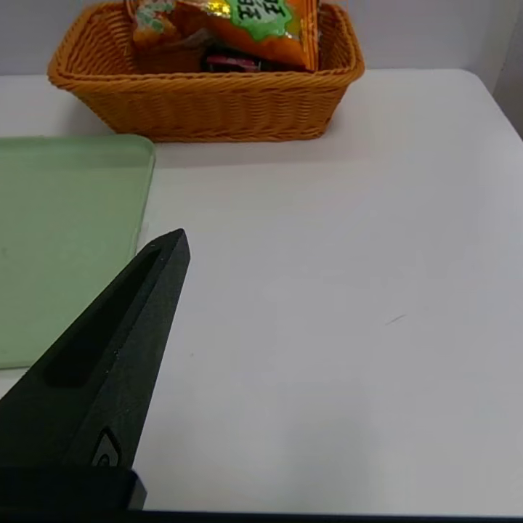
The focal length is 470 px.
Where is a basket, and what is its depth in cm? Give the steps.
Location: (166, 102)
Edge pixels: (48, 71), (362, 73)
Size in the image = sqrt((362 - 48)^2 + (73 - 71)^2) = 314 px
Real size: about 28.7 cm
Depth = focal length * real size / size in the image = 470 * 28.7 / 314 = 43.0 cm
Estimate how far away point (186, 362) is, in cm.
32.4
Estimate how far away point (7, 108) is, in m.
0.538
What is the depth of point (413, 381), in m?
0.323
